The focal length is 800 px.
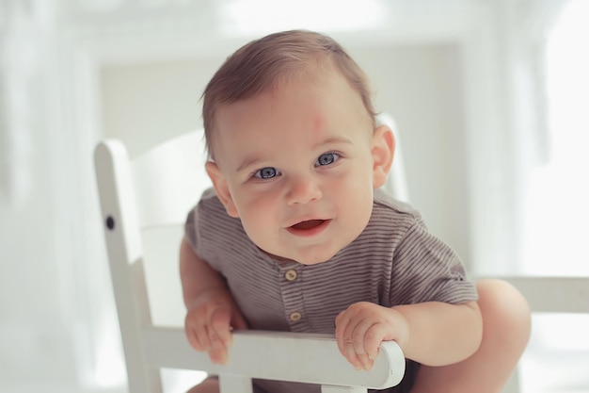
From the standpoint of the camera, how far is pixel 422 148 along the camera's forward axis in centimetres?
204

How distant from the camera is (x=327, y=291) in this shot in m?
0.76

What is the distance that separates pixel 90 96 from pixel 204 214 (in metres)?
1.09

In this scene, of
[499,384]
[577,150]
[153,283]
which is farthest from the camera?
[577,150]

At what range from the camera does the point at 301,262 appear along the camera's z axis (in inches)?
27.0

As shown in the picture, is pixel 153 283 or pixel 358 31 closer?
pixel 153 283

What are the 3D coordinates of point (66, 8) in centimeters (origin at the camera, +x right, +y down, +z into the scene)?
(-52, -43, 181)

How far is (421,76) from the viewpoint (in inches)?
80.0

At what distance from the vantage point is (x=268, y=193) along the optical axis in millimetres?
653

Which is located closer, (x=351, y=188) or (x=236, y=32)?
(x=351, y=188)

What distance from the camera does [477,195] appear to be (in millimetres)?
1851

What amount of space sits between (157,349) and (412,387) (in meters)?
0.25

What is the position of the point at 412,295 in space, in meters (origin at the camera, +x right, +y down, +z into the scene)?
(0.11, 0.09, 0.73)

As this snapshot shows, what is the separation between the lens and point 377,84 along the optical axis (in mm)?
2016

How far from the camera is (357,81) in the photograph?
0.69 meters

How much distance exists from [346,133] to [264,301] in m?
0.22

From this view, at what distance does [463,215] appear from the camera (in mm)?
2051

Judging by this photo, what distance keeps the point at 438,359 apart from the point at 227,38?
1.26 metres

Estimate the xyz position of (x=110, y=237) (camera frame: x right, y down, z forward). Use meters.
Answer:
(-0.18, 0.04, 0.78)

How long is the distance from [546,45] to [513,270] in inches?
19.9

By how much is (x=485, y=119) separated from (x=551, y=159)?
0.62ft

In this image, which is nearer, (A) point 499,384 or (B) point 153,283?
(A) point 499,384

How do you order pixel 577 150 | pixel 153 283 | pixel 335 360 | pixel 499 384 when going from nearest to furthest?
pixel 335 360
pixel 499 384
pixel 153 283
pixel 577 150
